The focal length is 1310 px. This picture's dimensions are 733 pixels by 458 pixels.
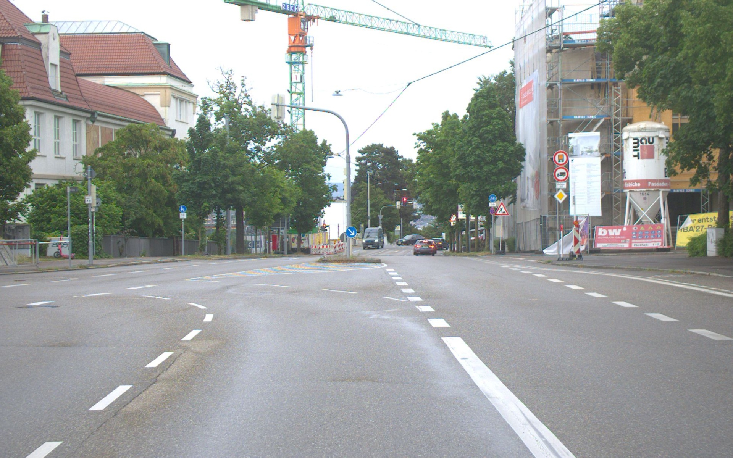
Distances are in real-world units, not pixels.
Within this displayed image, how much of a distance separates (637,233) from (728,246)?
19.5 m

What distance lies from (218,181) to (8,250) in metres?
25.3

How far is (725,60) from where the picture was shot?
120 feet

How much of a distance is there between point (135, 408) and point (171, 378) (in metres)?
1.87

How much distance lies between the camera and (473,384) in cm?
1209

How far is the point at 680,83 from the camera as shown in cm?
4201

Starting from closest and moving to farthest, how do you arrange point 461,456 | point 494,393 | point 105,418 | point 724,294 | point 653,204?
point 461,456 → point 105,418 → point 494,393 → point 724,294 → point 653,204

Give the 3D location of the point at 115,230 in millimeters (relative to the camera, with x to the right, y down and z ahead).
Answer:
(-11747, 300, 61831)

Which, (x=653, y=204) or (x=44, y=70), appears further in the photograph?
(x=44, y=70)

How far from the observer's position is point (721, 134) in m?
41.2

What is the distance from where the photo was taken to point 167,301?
23.9 meters

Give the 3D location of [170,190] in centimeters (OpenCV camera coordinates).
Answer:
(-1139, -200, 7706)

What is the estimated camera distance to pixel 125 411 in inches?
413

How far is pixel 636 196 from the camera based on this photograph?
236 ft

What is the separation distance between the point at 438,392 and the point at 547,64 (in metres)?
65.1

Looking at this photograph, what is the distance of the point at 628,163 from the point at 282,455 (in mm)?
65482

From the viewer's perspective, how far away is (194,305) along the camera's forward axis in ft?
75.1

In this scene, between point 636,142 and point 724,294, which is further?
point 636,142

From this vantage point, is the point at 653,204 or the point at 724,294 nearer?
the point at 724,294

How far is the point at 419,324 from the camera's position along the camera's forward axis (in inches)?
736

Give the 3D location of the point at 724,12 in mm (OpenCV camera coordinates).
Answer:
(9872, -5774, 35867)

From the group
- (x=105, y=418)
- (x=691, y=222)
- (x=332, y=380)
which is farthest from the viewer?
(x=691, y=222)

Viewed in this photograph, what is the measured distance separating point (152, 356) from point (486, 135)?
58.6m
